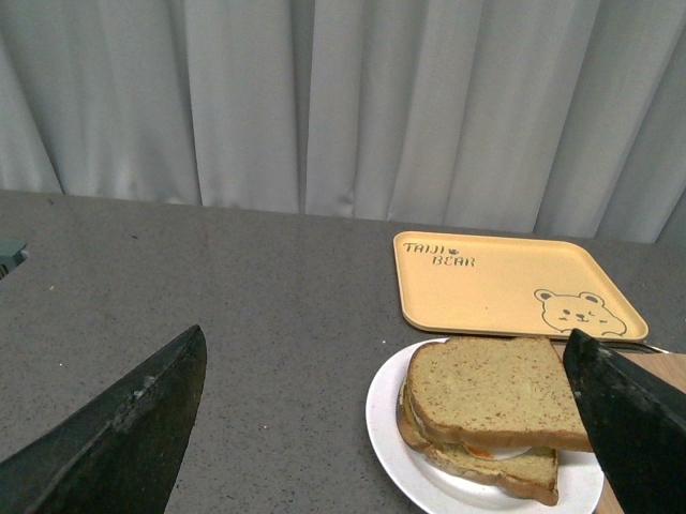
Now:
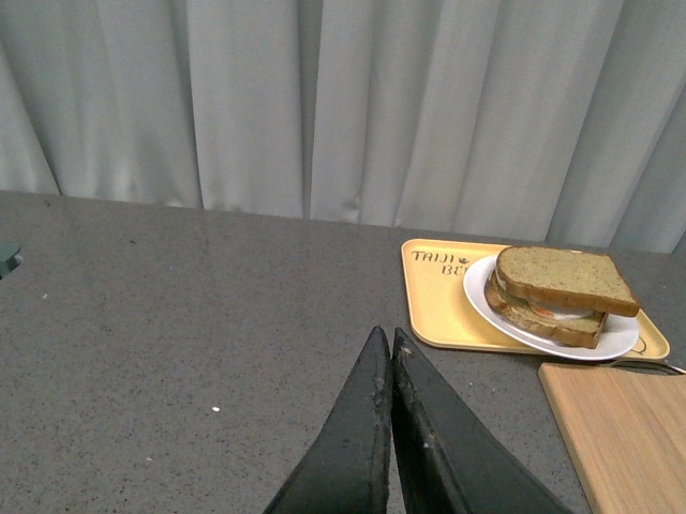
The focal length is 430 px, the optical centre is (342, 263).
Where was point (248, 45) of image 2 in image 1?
[243, 46]
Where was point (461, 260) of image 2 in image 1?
[451, 251]
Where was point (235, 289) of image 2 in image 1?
[234, 280]
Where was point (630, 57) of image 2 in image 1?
[609, 54]
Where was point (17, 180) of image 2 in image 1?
[21, 179]
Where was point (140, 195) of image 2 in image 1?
[141, 193]
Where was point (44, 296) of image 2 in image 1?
[51, 287]
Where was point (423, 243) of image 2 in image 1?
[415, 235]
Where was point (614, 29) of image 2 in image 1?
[593, 28]
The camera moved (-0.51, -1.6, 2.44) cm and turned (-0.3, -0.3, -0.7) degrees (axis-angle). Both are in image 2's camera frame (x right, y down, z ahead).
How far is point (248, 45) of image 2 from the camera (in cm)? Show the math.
In image 1: (243, 46)
Lens distortion: small
With the camera's turn undone = (243, 46) rotated by (0.3, 0.3, 0.7) degrees = (248, 42)
Shift in y = 42 − 45 = -3 px, too small to triangulate
Depth ≈ 57.3 cm
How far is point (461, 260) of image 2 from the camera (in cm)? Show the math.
In image 1: (451, 251)
Lens distortion: small
With the camera's turn undone = (451, 251) rotated by (0.3, 0.3, 0.7) degrees = (454, 250)
Shift in y = 250 − 260 = -10 px
Pixels from centre = 250 − 263 = -13 px
Depth = (focal length × move down − pixels from centre × move ahead) ÷ shift = (430 × (-1.6) − (-13) × 2.44) ÷ (-10) = (-688 − (-31.72)) ÷ (-10) = -656.28 ÷ (-10) = 65.6 cm
